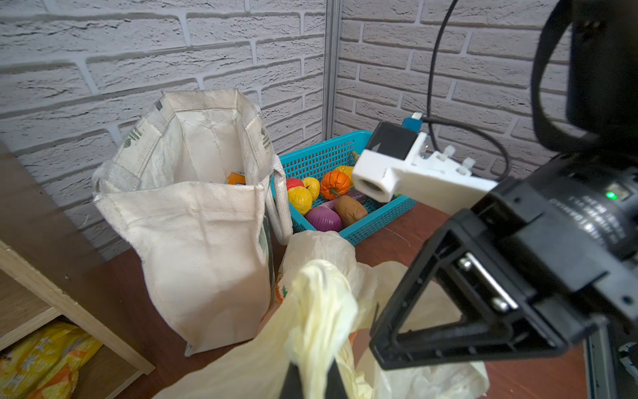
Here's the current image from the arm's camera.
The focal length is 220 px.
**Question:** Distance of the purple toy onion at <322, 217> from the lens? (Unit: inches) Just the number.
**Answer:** 17.5

